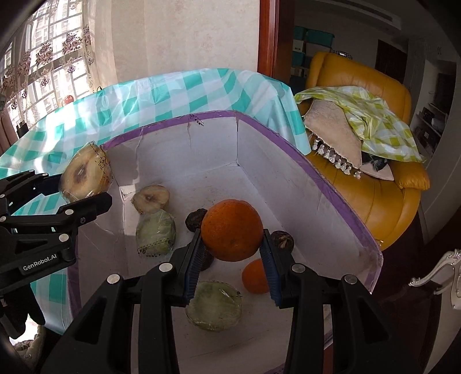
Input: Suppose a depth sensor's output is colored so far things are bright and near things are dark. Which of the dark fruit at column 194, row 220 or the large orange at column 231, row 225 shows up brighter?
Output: the dark fruit
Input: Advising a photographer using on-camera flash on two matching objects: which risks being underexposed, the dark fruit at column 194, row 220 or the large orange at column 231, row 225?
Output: the dark fruit
